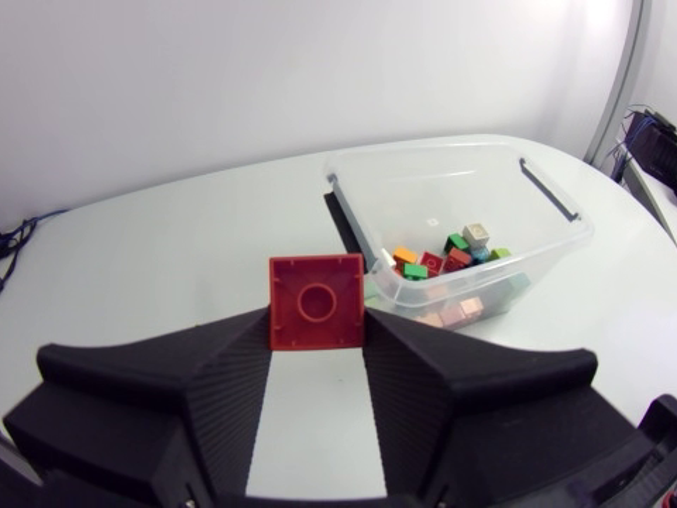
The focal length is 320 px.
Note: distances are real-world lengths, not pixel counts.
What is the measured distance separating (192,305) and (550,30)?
113.1cm

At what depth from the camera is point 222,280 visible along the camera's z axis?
42.4 centimetres

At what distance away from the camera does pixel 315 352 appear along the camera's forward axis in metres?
0.37

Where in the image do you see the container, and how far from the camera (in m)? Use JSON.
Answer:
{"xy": [556, 243], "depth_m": 0.257}

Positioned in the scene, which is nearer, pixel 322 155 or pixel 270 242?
pixel 270 242

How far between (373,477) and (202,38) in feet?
2.15

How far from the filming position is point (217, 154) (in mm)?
586

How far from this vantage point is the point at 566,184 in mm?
675

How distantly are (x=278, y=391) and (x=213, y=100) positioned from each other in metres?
0.49

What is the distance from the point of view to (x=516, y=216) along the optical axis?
16.22 inches

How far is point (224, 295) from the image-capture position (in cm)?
40.8

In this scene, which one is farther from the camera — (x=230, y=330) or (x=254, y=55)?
(x=254, y=55)

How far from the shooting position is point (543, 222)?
1.195ft

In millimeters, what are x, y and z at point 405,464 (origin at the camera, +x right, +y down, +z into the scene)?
(16, 49, 61)

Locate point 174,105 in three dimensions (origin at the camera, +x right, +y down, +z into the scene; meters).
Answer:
(-0.292, -0.264, 0.472)

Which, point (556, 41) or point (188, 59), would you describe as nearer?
point (188, 59)

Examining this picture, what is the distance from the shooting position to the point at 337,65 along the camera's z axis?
54.2 centimetres

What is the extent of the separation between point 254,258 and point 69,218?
1.414 ft
